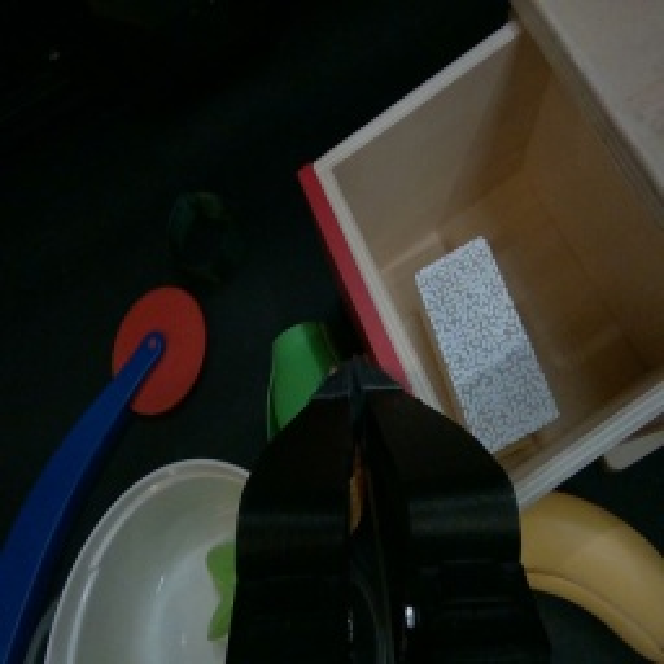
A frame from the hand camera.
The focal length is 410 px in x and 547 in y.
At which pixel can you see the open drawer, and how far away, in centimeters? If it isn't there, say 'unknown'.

(507, 247), 23.7 cm

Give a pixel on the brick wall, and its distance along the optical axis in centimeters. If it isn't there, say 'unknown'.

unknown

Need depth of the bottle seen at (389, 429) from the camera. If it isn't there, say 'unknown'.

unknown

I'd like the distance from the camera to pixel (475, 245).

19.9 cm

